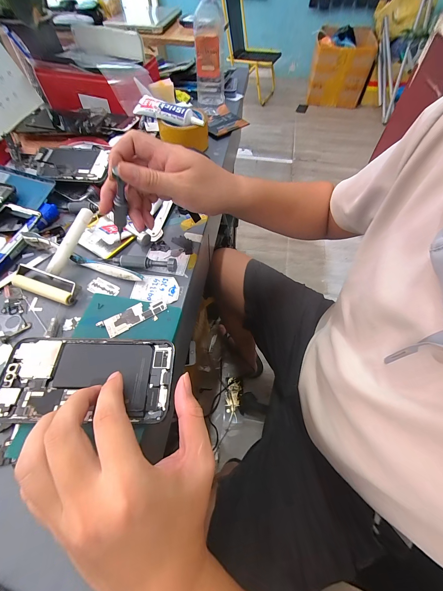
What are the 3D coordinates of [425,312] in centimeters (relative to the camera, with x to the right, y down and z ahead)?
(17.0, 1.4, 20.0)

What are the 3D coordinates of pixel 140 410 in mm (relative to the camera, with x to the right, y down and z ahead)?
(-72, 102, 215)

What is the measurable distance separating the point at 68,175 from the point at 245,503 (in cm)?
57.3

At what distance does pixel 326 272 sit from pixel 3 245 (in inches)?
47.80

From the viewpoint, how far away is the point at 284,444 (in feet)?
1.321

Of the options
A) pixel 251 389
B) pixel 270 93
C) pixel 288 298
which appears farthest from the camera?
pixel 270 93

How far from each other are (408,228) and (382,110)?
249.3 cm

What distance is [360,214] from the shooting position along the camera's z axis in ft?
1.113

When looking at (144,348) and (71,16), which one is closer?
(144,348)

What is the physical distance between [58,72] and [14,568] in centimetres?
73.0

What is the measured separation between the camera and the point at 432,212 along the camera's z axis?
224 mm

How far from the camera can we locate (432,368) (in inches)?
7.64

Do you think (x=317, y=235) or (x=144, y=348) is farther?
(x=317, y=235)

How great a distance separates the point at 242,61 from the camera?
2019mm

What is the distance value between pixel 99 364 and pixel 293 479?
34.0 cm

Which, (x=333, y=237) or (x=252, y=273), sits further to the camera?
(x=252, y=273)

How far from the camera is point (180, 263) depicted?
0.333 meters

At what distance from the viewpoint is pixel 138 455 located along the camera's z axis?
0.525 feet

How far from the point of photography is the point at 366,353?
0.922ft

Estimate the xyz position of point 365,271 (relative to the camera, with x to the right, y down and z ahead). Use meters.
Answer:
(0.190, -0.032, 0.318)

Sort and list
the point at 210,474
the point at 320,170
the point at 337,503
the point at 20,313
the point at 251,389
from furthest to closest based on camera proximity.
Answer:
the point at 320,170, the point at 251,389, the point at 337,503, the point at 20,313, the point at 210,474

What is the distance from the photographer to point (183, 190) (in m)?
0.257

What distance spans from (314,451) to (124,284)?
384 millimetres
